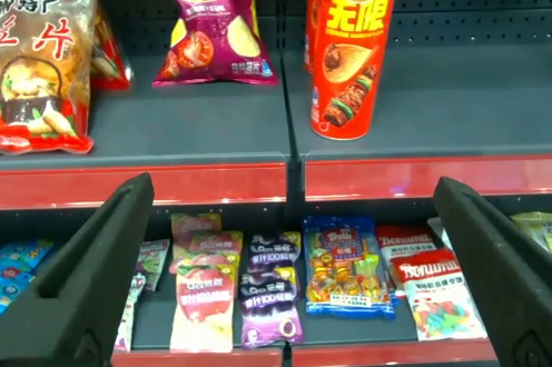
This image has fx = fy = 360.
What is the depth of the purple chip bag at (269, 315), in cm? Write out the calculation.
Actual size ≈ 13.9 cm
Opposite edges: (265, 271), (272, 341)
Size in pixels = √((272 - 265)² + (341 - 271)²) = 70 px
Depth = focal length · actual size / size in pixels = 360 · 13.9 / 70 = 71.5 cm
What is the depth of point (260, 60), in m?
0.477
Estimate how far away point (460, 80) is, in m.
0.484
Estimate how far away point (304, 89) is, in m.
0.477
